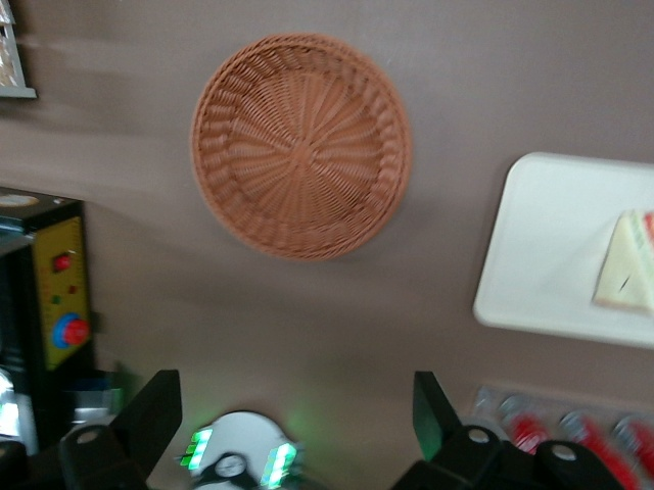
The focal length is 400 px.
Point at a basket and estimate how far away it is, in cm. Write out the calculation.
Pixel: (301, 143)
Edges: (300, 34), (300, 258)
Apparent span = 258 − 34 = 224 px
True span ≈ 28.9 cm
Distance from the camera = focal length × true span ÷ apparent span = 400 × 28.9 ÷ 224 = 51.6 cm
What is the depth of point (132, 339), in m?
0.719
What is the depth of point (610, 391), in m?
0.660
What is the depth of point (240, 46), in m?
0.532
